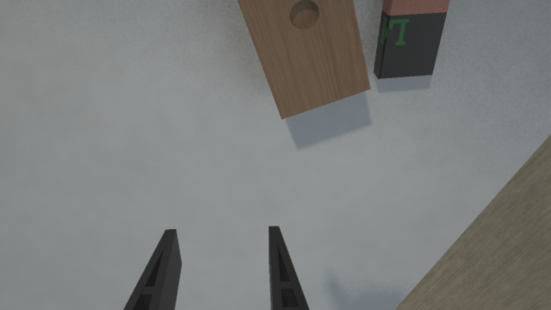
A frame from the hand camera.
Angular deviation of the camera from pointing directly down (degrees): 38
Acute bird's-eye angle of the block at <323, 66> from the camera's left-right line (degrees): 72
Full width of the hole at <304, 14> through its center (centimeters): 1
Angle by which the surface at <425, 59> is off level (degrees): 0
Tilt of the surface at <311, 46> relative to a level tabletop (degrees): 0
